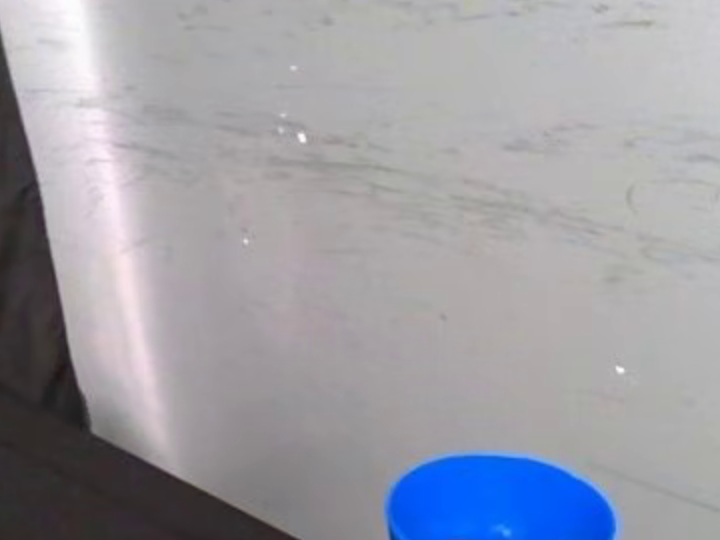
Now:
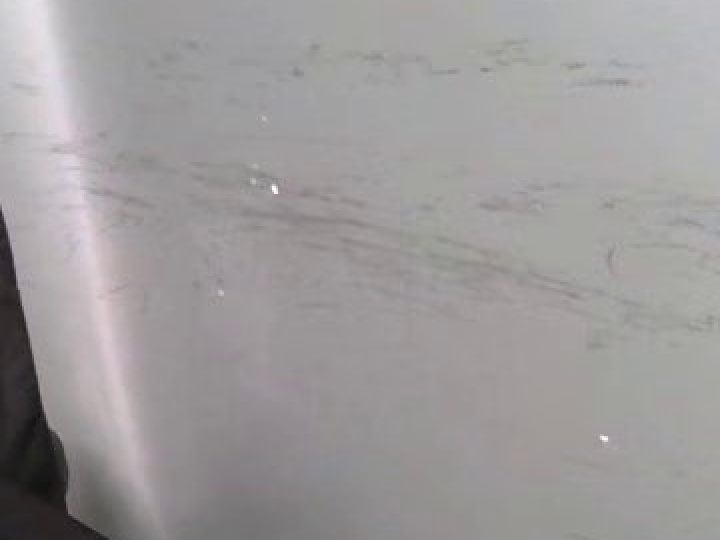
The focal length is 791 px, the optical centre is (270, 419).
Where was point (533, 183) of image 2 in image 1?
[556, 124]
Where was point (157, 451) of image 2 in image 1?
[177, 401]
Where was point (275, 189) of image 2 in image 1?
[301, 137]
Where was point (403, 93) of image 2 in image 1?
[431, 38]
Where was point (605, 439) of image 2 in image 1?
[619, 370]
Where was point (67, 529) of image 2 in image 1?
[108, 452]
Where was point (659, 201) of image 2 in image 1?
[677, 138]
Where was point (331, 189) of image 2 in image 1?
[357, 135]
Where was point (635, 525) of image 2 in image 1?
[647, 453]
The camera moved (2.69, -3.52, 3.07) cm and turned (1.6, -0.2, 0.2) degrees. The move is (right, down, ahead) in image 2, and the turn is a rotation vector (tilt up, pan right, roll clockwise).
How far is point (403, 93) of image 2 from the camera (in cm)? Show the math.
Same point in image 1: (431, 38)
Lens distortion: small
Corrected for the turn = (431, 38) rotated by (-1.6, 0.2, -0.2) degrees = (431, 64)
Disparity in y = 64 − 93 = -29 px
Pixels from centre = 64 − 419 = -355 px
Depth = (focal length × move down − pixels from centre × move ahead) ÷ disparity = (791 × (-3.52) − (-355) × 3.07) ÷ (-29) = (-2784.32 − (-1089.85)) ÷ (-29) = -1694.47 ÷ (-29) = 58.4 cm
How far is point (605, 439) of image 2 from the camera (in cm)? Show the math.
Same point in image 1: (619, 370)
Lens distortion: small
Corrected for the turn = (619, 370) rotated by (-1.6, 0.2, -0.2) degrees = (622, 391)
Disparity in y = 391 − 439 = -48 px
Pixels from centre = 391 − 419 = -28 px
Depth = (focal length × move down − pixels from centre × move ahead) ÷ disparity = (791 × (-3.52) − (-28) × 3.07) ÷ (-48) = (-2784.32 − (-85.96)) ÷ (-48) = -2698.36 ÷ (-48) = 56.2 cm
